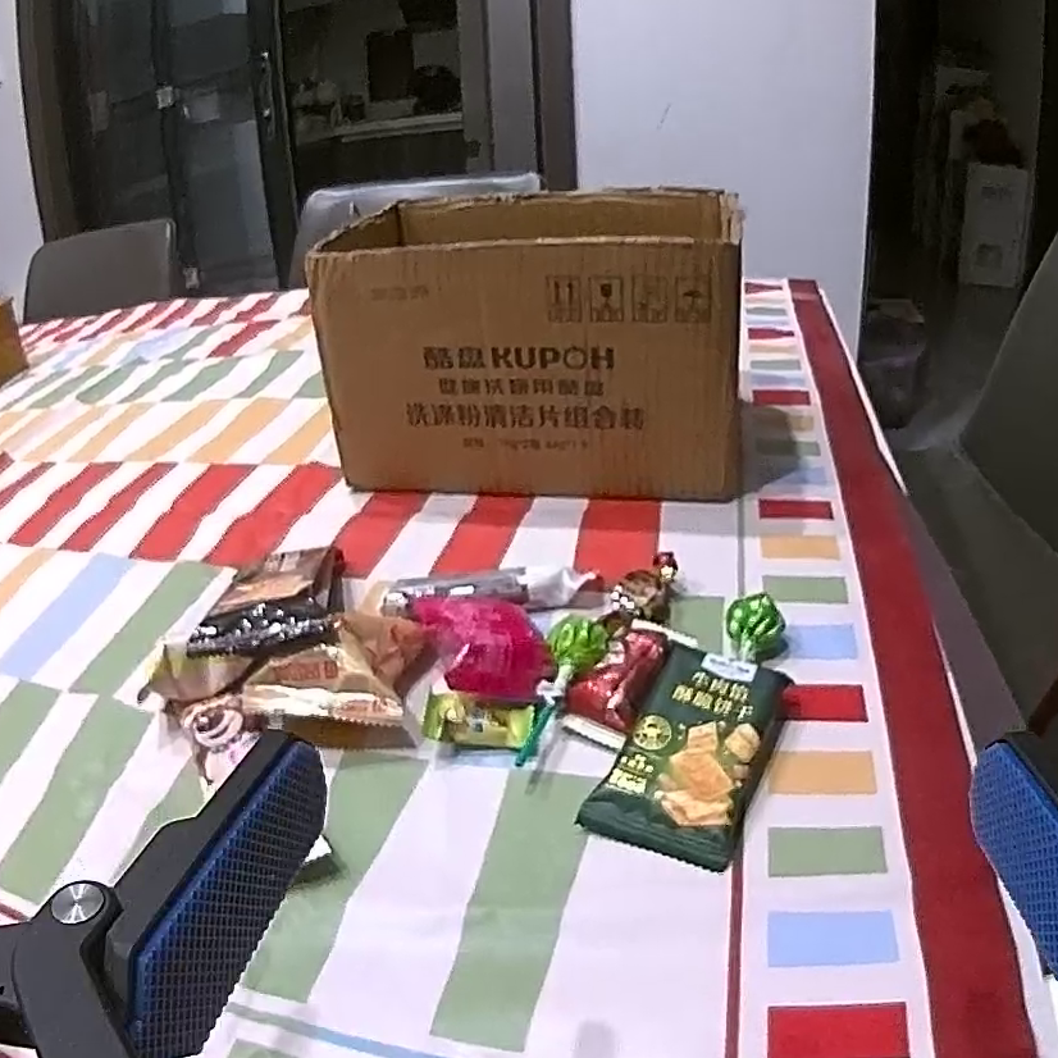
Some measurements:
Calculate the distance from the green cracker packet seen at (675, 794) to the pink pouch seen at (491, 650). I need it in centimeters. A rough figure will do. approximately 9 cm
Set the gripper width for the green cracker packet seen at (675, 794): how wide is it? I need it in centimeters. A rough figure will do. approximately 5 cm
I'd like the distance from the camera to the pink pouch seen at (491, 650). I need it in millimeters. approximately 295 mm
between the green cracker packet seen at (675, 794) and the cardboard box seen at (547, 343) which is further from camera the cardboard box
